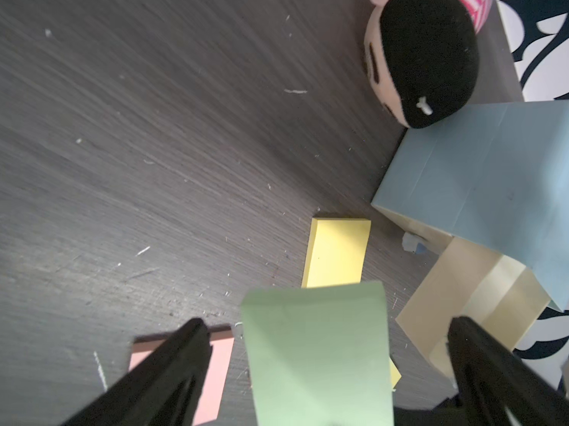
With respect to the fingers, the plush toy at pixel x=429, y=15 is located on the right.
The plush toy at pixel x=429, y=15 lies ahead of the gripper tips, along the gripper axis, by 15.9 cm.
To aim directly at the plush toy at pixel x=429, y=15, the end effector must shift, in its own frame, up.
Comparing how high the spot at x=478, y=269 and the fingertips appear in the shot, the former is higher.
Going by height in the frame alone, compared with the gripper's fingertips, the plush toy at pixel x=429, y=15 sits higher.
